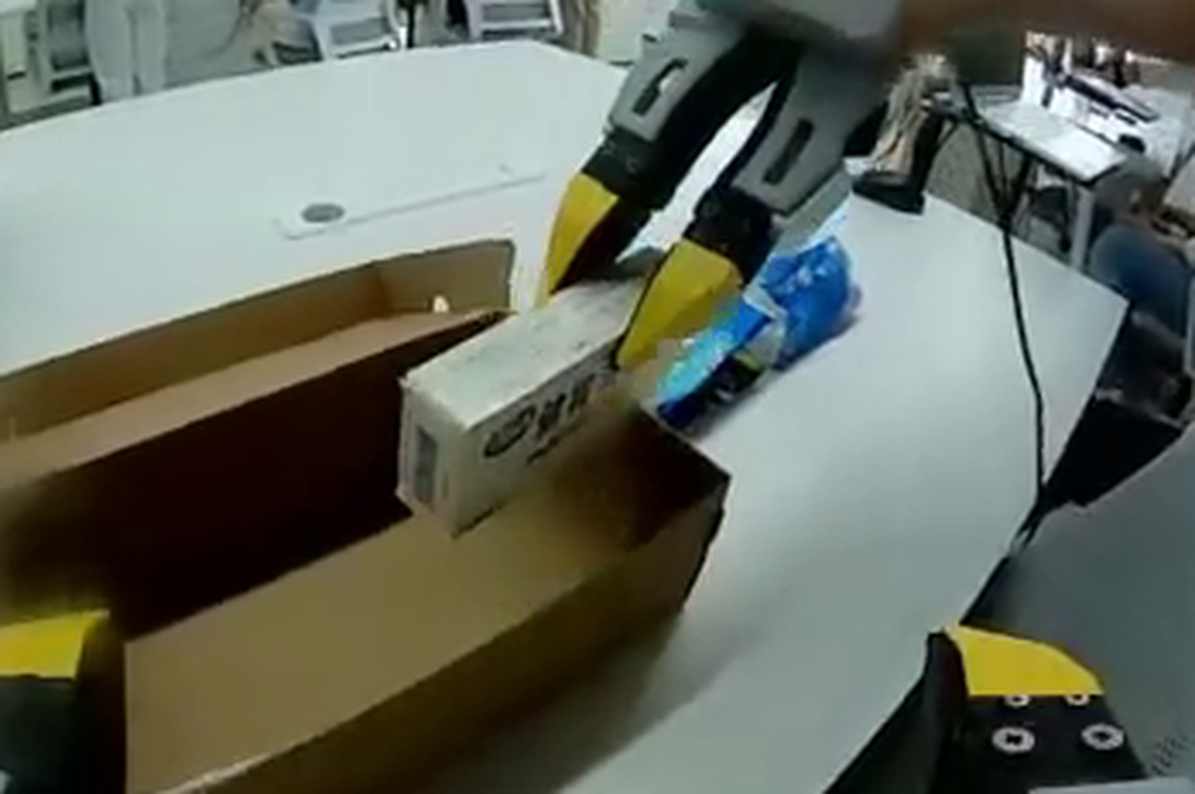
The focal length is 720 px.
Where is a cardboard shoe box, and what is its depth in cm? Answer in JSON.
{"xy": [193, 470], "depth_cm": 29.0}
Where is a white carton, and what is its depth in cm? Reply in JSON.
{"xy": [498, 402], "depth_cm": 19.9}
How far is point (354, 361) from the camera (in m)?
0.328
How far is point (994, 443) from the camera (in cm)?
43.2
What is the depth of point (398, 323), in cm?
43.2
